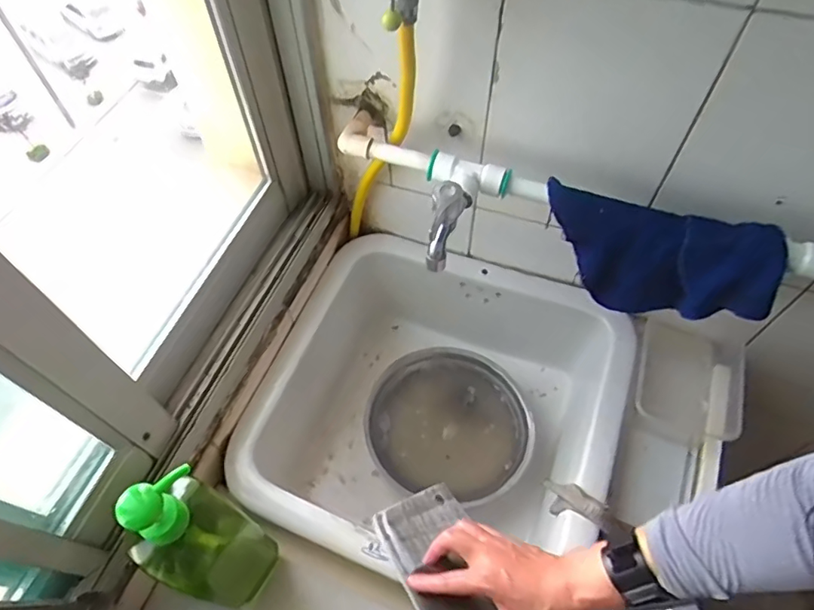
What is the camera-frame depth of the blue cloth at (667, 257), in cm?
60.9
